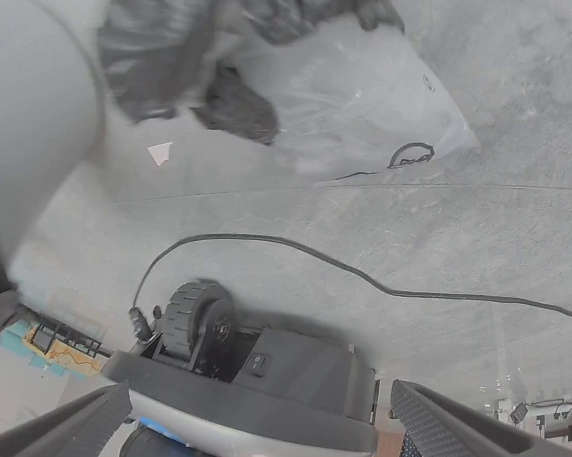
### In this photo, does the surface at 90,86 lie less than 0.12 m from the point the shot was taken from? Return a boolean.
False

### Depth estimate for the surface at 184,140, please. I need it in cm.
Approximately 23.7 cm

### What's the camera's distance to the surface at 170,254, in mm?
Approximately 415 mm

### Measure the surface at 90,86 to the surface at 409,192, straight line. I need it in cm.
Approximately 28.3 cm

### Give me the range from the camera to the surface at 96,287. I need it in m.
Approximately 0.700 m

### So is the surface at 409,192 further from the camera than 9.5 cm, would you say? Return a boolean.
True

